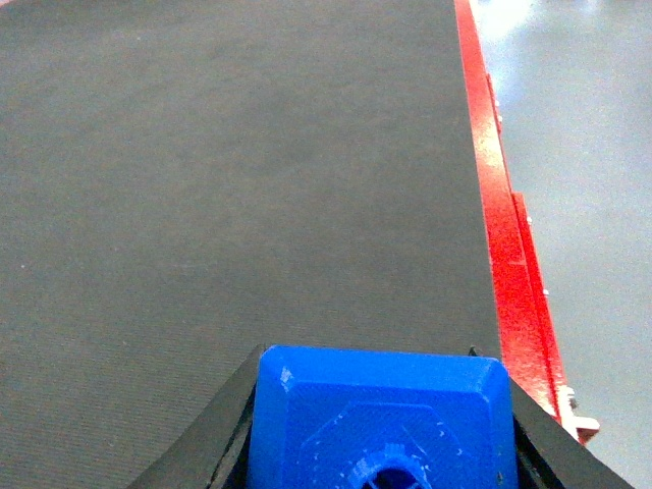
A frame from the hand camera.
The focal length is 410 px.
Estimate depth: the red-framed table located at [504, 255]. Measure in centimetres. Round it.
Estimated at 34 centimetres.
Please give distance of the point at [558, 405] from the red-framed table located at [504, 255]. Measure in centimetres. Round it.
About 13 centimetres apart.
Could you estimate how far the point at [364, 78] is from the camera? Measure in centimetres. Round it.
The camera is 61 centimetres from the point at [364, 78].
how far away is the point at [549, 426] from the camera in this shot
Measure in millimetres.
71 millimetres from the camera.
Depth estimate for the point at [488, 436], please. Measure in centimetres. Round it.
Estimated at 6 centimetres.
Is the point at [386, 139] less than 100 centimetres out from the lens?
Yes.
